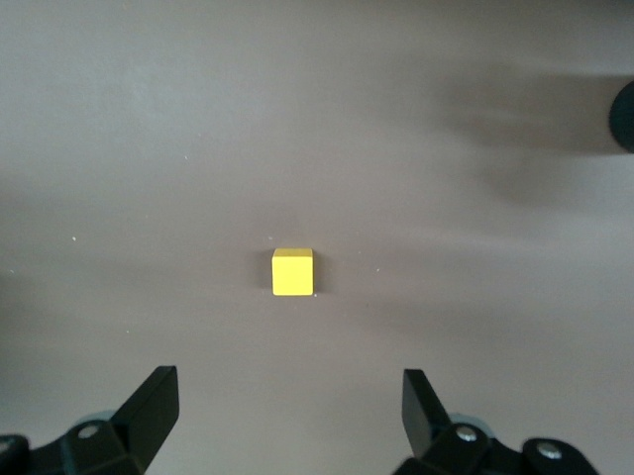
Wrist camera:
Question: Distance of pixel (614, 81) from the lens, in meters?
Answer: 0.471

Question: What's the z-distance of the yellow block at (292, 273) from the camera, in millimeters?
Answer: 470

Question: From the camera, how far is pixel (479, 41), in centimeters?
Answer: 46.3

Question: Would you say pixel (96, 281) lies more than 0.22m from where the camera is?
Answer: Yep

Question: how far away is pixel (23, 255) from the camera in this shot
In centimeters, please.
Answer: 51.8

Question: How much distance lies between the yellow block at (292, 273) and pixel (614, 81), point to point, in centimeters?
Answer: 46.4

